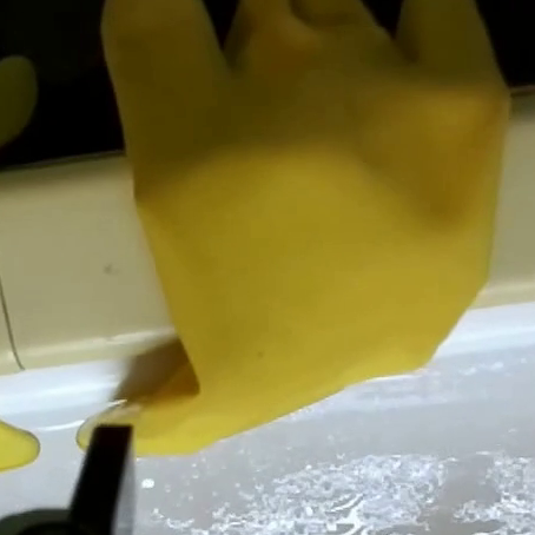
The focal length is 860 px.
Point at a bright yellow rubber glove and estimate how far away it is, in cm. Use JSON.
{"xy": [316, 134], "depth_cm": 20.7}
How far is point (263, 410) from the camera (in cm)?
23.6
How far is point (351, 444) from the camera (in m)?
0.445
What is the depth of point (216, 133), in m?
0.212
